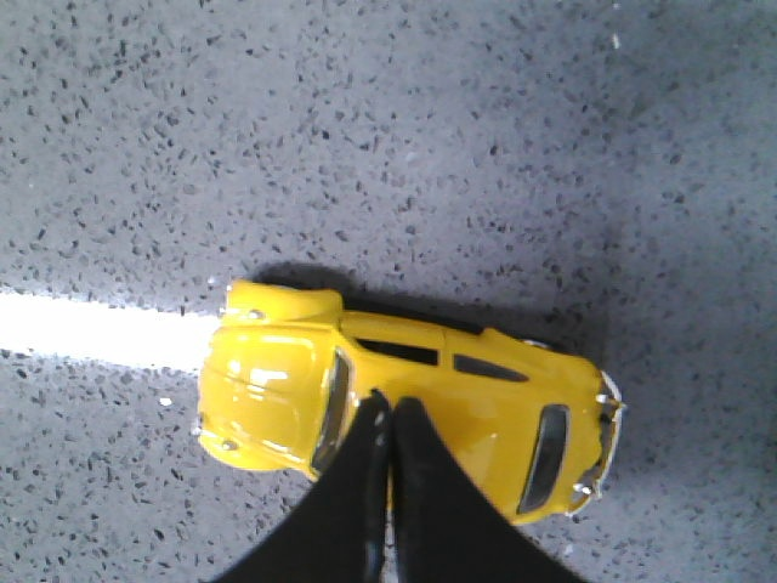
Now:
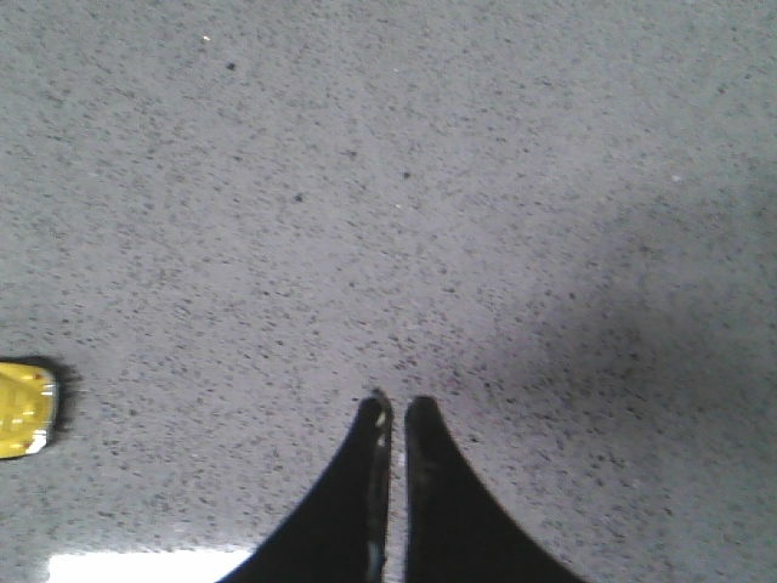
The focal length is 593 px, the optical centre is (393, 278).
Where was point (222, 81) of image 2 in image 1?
out of view
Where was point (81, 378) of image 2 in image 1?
out of view
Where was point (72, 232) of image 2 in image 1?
out of view
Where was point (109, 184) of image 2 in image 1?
out of view
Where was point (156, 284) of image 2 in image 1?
[110, 74]
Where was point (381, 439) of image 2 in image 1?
on the gripper
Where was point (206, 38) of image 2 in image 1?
out of view
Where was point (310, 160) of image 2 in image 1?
out of view
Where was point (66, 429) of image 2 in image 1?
out of view
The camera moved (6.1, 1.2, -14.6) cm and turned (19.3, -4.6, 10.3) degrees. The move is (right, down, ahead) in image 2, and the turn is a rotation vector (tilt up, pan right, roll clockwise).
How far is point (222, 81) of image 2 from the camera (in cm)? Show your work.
Same point in image 1: out of view, so can't triangulate
Depth ≈ 34.5 cm
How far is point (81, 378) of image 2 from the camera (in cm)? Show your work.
Same point in image 1: out of view, so can't triangulate
Depth ≈ 31.0 cm
